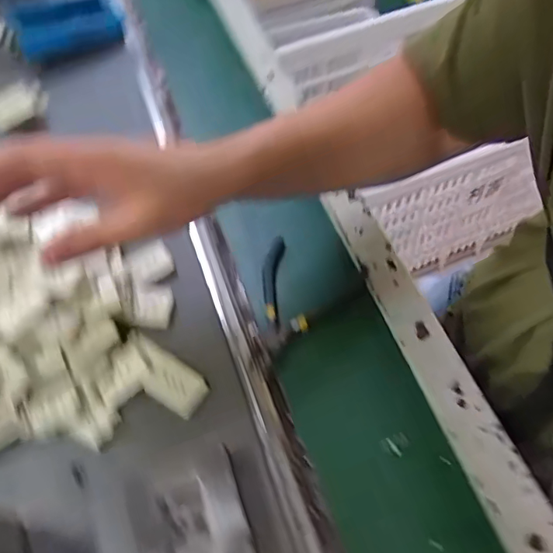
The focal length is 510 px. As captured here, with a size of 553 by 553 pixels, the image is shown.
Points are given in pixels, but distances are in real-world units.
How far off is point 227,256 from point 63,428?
20.3 cm

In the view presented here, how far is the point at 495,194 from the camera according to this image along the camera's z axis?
0.82 metres

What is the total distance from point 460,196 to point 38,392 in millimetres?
655

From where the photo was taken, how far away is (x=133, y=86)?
0.65 meters

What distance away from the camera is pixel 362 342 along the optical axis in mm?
428

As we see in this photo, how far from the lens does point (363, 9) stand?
1.53m

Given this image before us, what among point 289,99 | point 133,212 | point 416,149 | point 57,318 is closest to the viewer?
point 133,212

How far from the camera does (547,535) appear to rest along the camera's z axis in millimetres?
316

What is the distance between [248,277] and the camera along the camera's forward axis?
0.47 m

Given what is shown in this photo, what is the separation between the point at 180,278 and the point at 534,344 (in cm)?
27.4

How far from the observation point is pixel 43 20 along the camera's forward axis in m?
0.59

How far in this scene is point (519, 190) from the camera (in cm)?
84.6

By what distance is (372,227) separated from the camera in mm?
471

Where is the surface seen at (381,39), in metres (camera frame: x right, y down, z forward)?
(0.192, -0.429, 0.937)

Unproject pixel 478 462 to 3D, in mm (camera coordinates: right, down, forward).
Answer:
(143, 132, 347)

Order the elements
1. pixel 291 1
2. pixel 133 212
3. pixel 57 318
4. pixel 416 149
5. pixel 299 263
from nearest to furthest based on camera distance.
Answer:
pixel 133 212 → pixel 57 318 → pixel 416 149 → pixel 299 263 → pixel 291 1

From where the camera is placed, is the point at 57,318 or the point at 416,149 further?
the point at 416,149

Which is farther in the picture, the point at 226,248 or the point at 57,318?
the point at 226,248

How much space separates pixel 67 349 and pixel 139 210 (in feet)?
0.43

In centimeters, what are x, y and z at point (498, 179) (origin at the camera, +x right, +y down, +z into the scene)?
(34.9, -15.1, 79.3)

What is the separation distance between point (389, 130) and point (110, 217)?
8.62 inches

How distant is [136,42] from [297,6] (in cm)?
94.3

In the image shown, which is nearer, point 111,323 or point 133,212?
point 133,212
